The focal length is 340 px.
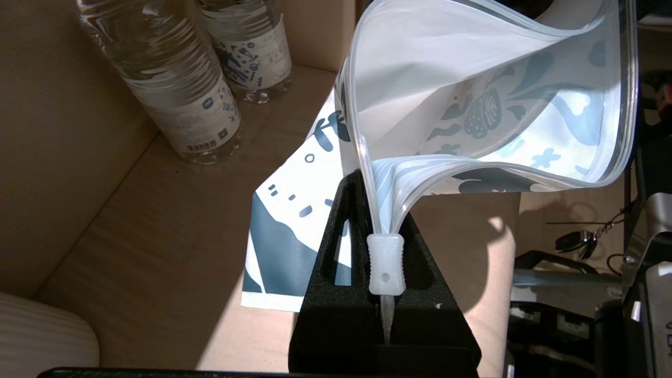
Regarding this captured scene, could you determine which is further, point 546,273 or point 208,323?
point 546,273

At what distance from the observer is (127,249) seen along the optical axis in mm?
284

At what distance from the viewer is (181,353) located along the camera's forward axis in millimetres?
243

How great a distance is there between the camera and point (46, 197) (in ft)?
0.823

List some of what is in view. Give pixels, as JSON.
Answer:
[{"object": "pale zip slider", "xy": [386, 262]}]

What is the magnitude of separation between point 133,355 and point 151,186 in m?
0.144

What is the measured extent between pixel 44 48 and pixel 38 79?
0.020m

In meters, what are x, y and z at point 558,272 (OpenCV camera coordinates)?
(0.508, 0.178, 0.766)

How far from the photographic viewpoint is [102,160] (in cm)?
28.7

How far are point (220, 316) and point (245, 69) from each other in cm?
21.7

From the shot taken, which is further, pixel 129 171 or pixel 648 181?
pixel 648 181

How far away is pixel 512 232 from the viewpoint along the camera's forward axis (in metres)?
0.286

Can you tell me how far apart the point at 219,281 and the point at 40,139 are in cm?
15.8

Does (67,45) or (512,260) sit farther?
(512,260)

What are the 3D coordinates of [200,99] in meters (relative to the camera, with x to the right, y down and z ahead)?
(-0.102, -0.072, 0.259)

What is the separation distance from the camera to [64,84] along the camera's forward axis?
0.238 m

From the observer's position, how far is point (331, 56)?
36.3 cm

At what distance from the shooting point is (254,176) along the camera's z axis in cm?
31.5
